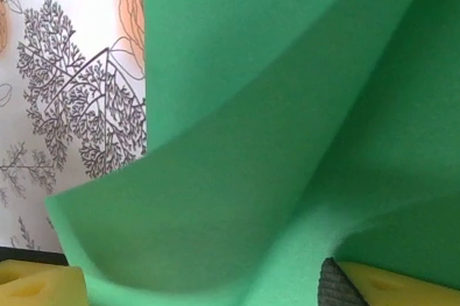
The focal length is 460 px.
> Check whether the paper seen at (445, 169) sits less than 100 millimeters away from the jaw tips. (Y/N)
Y
